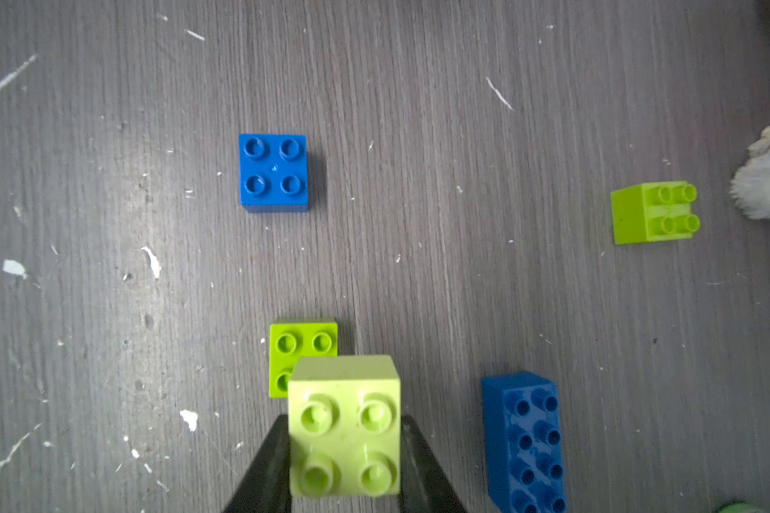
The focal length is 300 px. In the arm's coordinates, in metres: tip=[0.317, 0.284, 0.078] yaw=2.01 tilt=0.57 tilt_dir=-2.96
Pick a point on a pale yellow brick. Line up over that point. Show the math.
Pale yellow brick: at (344, 425)
Going straight down, the gripper lands at: (356, 430)
Error right in the picture ≈ -0.006 m
Error up in the picture ≈ 0.007 m
Picture right, in the arm's axes = (cos(yaw), sin(yaw)) = (cos(2.01), sin(2.01)) = (-0.425, 0.905)
Picture up, in the arm's axes = (-sin(yaw), cos(yaw)) = (-0.905, -0.425)
Move = error right * picture right + error up * picture up = -0.006 * (-0.425, 0.905) + 0.007 * (-0.905, -0.425) = (-0.004, -0.008) m
Goal = tip + move = (0.317, 0.284) + (-0.004, -0.008) = (0.313, 0.276) m
Distance to move = sqrt((-0.004)^2 + (-0.008)^2) = 0.009 m
Lined up already (within 0.02 m)? 0.009 < 0.02, so yes
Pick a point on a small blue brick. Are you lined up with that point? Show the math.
Small blue brick: at (274, 172)
Going straight down, the gripper lands at: (356, 430)
Error right in the picture ≈ -0.033 m
Error up in the picture ≈ 0.093 m
Picture right, in the arm's axes = (cos(yaw), sin(yaw)) = (cos(2.01), sin(2.01)) = (-0.425, 0.905)
Picture up, in the arm's axes = (-sin(yaw), cos(yaw)) = (-0.905, -0.425)
Move = error right * picture right + error up * picture up = -0.033 * (-0.425, 0.905) + 0.093 * (-0.905, -0.425) = (-0.070, -0.069) m
Goal = tip + move = (0.317, 0.284) + (-0.070, -0.069) = (0.247, 0.215) m
Distance to move = sqrt((-0.070)^2 + (-0.069)^2) = 0.098 m
Lined up (within 0.02 m)? 0.098 >= 0.02, so no
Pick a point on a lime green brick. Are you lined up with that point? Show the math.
Lime green brick: at (293, 347)
Going straight down, the gripper lands at: (356, 430)
Error right in the picture ≈ -0.022 m
Error up in the picture ≈ 0.017 m
Picture right, in the arm's axes = (cos(yaw), sin(yaw)) = (cos(2.01), sin(2.01)) = (-0.425, 0.905)
Picture up, in the arm's axes = (-sin(yaw), cos(yaw)) = (-0.905, -0.425)
Move = error right * picture right + error up * picture up = -0.022 * (-0.425, 0.905) + 0.017 * (-0.905, -0.425) = (-0.006, -0.027) m
Goal = tip + move = (0.317, 0.284) + (-0.006, -0.027) = (0.311, 0.257) m
Distance to move = sqrt((-0.006)^2 + (-0.027)^2) = 0.028 m
Lined up (within 0.02 m)? 0.028 >= 0.02, so no
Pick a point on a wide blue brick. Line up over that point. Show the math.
Wide blue brick: at (525, 444)
Going straight down, the gripper lands at: (356, 430)
Error right in the picture ≈ 0.095 m
Error up in the picture ≈ -0.031 m
Picture right, in the arm's axes = (cos(yaw), sin(yaw)) = (cos(2.01), sin(2.01)) = (-0.425, 0.905)
Picture up, in the arm's axes = (-sin(yaw), cos(yaw)) = (-0.905, -0.425)
Move = error right * picture right + error up * picture up = 0.095 * (-0.425, 0.905) + (-0.031) * (-0.905, -0.425) = (-0.012, 0.099) m
Goal = tip + move = (0.317, 0.284) + (-0.012, 0.099) = (0.305, 0.383) m
Distance to move = sqrt((-0.012)^2 + 0.099^2) = 0.100 m
Lined up already (within 0.02 m)? 0.100 >= 0.02, so no
